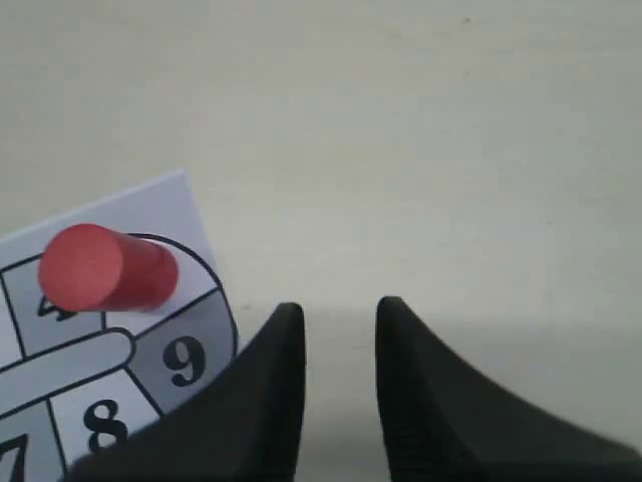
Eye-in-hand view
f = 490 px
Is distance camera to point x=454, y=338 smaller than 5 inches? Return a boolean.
False
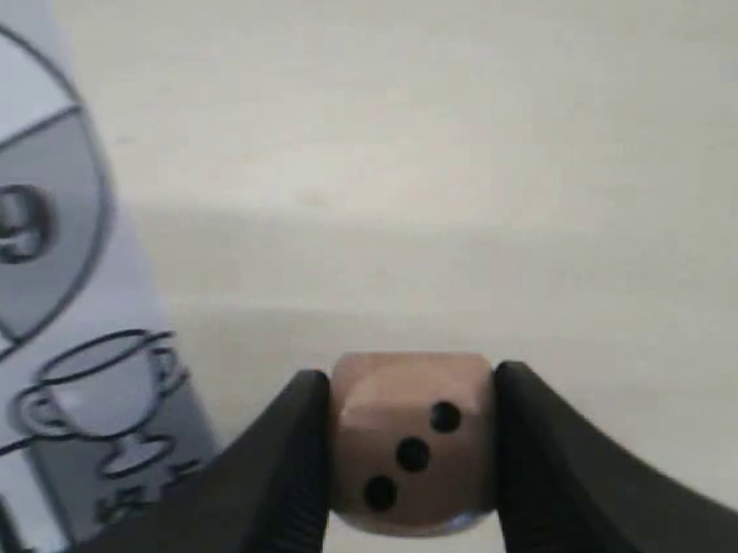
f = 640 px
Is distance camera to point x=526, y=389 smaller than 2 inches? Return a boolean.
False
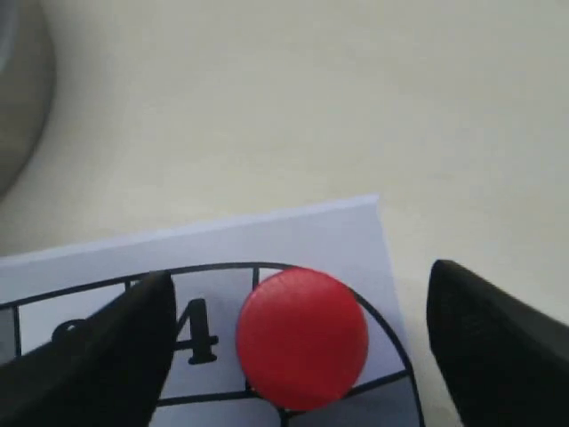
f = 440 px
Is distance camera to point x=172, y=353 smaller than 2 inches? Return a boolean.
False
